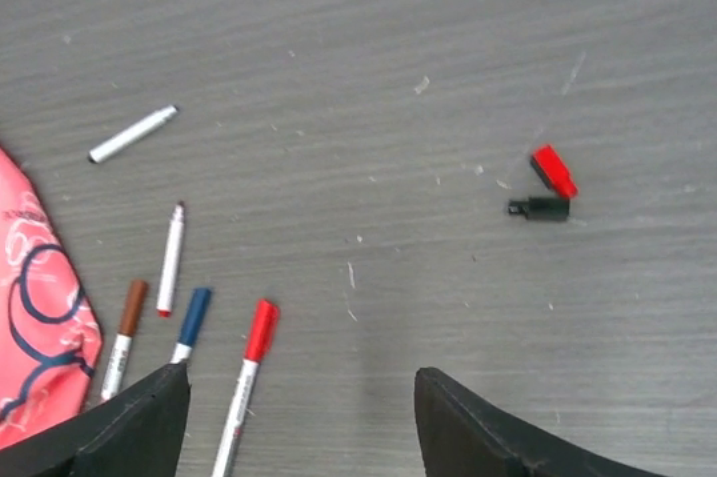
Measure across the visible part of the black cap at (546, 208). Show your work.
Actual size ~ 3.4 cm
Edges: (507, 208), (569, 208)
Size in pixels = 569 - 507 = 62 px
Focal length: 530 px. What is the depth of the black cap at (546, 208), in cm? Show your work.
Depth = focal length * actual size / size in pixels = 530 * 3.4 / 62 = 29.1 cm
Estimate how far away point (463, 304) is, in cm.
32.2
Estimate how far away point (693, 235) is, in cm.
29.0
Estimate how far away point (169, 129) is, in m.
0.408
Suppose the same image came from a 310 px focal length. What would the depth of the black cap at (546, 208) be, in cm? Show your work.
Depth = focal length * actual size / size in pixels = 310 * 3.4 / 62 = 17.0 cm
